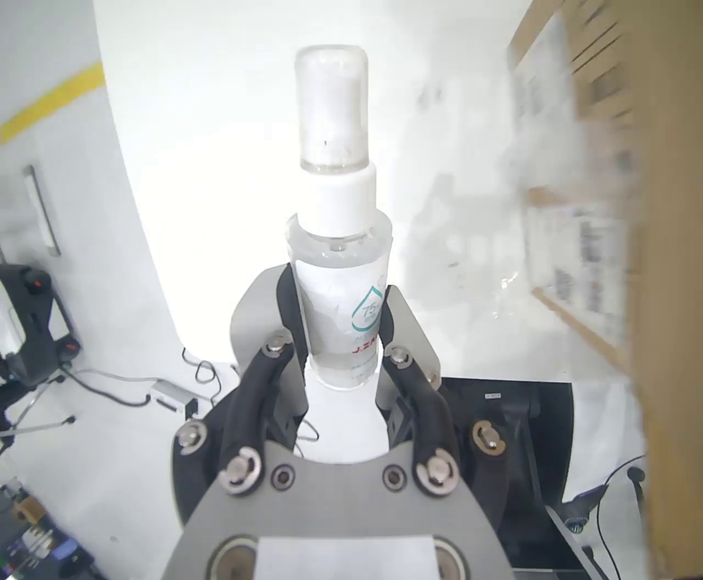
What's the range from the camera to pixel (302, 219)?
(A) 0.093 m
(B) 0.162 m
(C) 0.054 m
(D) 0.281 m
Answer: (A)
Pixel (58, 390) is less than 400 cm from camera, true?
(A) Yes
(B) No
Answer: (A)
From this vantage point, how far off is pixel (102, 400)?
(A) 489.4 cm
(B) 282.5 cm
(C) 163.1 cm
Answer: (C)
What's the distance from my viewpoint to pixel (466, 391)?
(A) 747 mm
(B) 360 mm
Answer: (A)
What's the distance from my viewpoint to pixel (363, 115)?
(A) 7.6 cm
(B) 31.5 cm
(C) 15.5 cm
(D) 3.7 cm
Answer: (A)
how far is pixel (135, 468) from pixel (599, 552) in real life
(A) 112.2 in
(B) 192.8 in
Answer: (A)
